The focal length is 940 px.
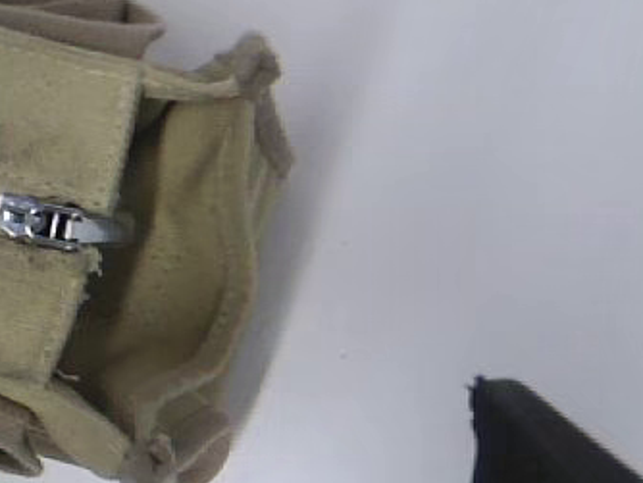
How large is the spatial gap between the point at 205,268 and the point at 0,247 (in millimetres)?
60

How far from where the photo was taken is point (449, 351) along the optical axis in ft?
1.296

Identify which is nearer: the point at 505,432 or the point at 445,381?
the point at 505,432

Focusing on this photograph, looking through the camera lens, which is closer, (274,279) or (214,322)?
(214,322)

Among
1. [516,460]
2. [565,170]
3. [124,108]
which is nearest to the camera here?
[516,460]

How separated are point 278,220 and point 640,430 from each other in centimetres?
16.8

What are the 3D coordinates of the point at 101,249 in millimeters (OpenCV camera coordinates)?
(-62, 2, 261)

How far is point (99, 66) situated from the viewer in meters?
0.237

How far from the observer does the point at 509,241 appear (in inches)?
15.49

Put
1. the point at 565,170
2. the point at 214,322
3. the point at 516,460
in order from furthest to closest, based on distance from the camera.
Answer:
the point at 565,170 → the point at 214,322 → the point at 516,460

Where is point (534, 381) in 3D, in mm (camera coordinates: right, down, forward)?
(86, 57, 394)

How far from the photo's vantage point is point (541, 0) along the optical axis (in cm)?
39.1

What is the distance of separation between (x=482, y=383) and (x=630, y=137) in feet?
0.375

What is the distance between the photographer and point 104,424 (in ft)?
0.748

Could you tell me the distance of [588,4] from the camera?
1.282 ft

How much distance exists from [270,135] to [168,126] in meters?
0.044

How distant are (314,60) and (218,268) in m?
0.153

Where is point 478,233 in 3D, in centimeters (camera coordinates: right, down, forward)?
(6.4, -0.3, 39.4)

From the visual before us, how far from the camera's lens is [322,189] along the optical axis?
1.301ft

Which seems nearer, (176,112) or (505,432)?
(505,432)

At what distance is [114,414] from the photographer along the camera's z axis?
23.5cm

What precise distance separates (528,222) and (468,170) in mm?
32

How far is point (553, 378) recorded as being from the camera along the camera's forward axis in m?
0.393
